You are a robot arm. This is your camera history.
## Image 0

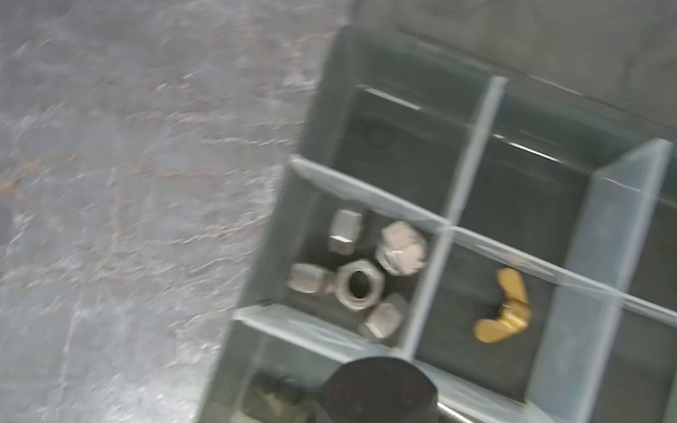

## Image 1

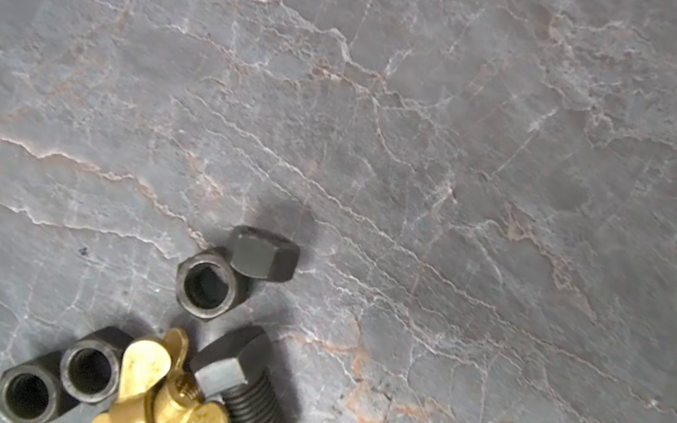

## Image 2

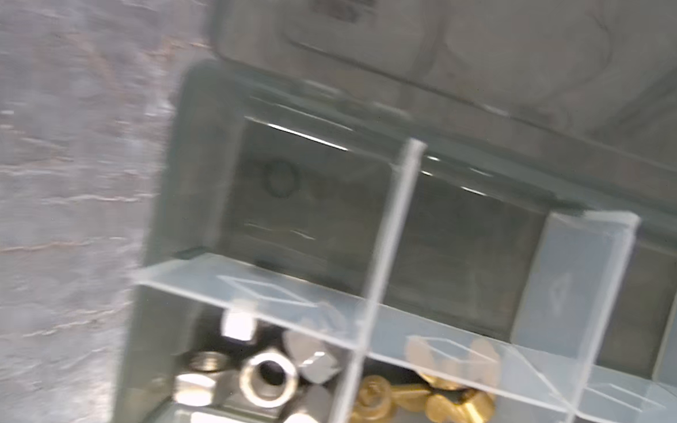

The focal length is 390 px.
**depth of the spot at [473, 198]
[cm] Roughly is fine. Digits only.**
17

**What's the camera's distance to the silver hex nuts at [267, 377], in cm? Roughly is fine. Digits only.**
17

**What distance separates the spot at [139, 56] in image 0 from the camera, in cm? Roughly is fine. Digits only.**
25

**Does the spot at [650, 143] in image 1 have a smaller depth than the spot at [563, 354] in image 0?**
Yes

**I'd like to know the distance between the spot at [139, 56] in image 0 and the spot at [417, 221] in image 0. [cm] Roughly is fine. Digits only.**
19

